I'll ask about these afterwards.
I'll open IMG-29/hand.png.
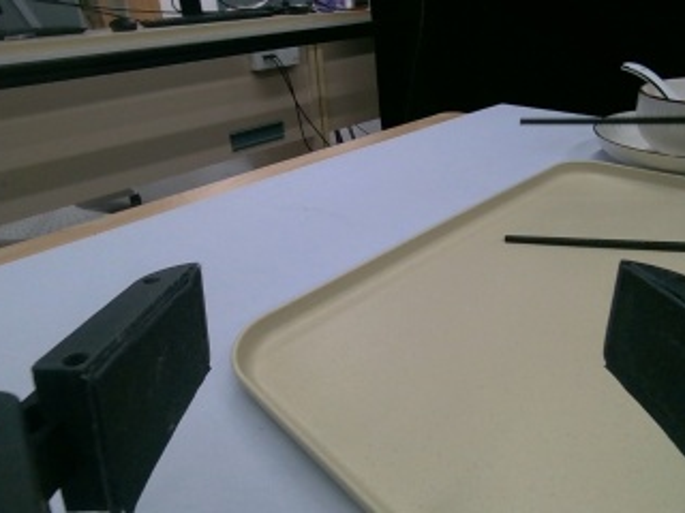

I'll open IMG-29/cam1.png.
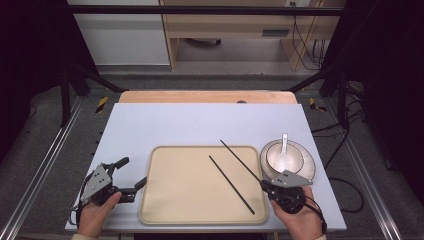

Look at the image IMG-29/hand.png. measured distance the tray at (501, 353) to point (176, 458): 0.156 m
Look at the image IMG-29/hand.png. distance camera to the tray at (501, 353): 0.228 m
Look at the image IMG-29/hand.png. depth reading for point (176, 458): 0.193 m
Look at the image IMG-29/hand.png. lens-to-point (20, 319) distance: 0.297 m
